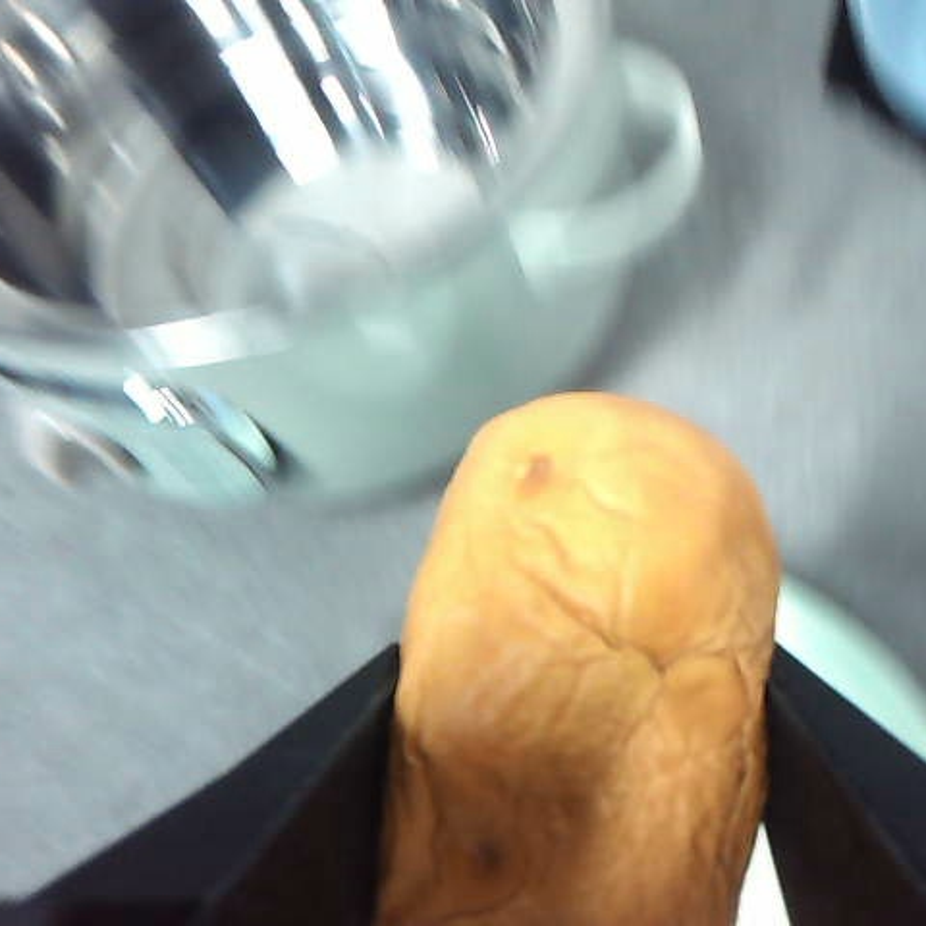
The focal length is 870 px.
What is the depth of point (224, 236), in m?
0.371
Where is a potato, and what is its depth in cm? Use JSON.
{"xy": [579, 753], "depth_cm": 9.7}
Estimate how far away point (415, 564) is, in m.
0.338
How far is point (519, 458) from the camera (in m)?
0.116
